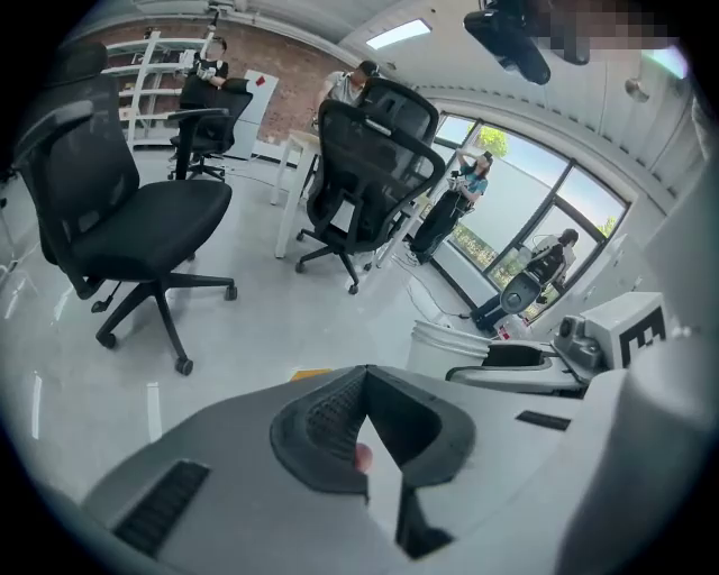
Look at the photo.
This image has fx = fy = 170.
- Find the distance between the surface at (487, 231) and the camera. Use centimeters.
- It's 212.7 cm away.
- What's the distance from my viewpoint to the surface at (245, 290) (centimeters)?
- That's 76.2 cm.
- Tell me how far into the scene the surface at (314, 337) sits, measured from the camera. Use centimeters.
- It's roughly 77.9 cm from the lens.
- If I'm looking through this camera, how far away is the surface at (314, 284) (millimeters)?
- I'd say 1032 mm.
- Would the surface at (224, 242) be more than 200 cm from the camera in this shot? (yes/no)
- no
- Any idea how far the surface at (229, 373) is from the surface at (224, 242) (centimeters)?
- About 82.4 cm, straight-line.
